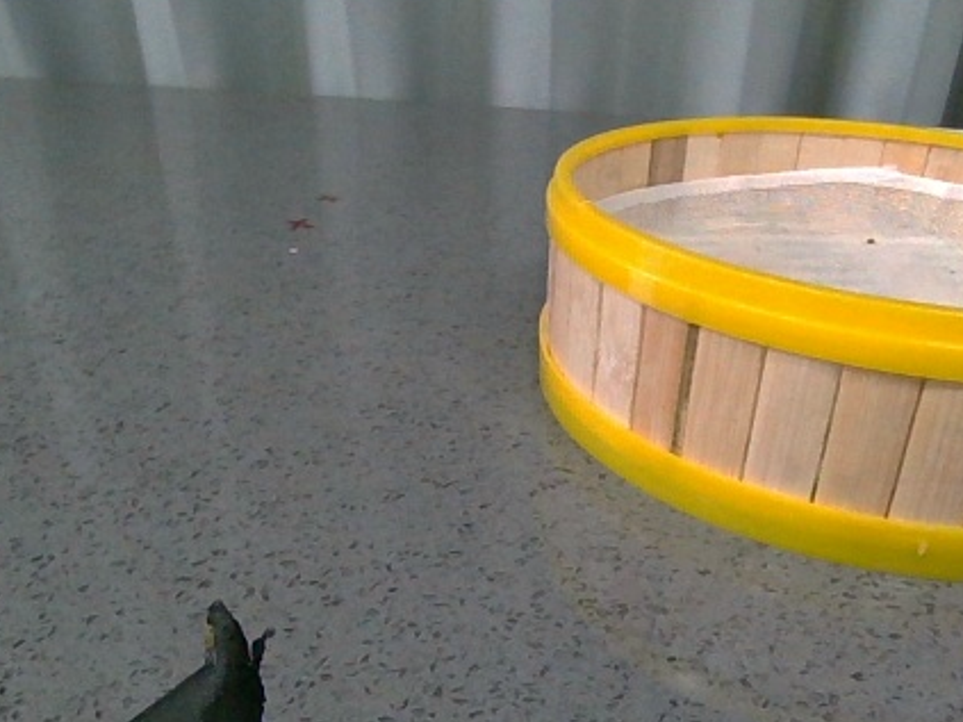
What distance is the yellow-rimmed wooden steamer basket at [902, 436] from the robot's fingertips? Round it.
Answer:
Roughly 13 cm.
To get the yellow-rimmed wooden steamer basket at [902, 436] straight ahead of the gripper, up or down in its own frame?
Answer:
Down.
